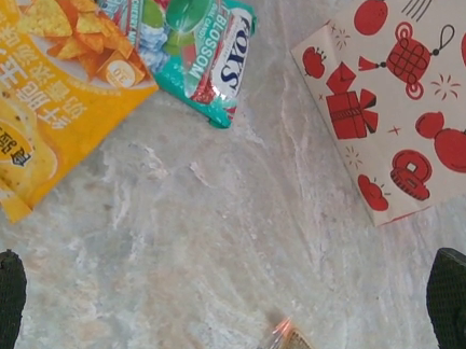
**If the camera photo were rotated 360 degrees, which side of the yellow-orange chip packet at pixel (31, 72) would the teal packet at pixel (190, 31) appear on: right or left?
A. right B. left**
A. right

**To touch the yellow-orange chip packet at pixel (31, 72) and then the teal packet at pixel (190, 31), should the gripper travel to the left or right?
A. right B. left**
A. right

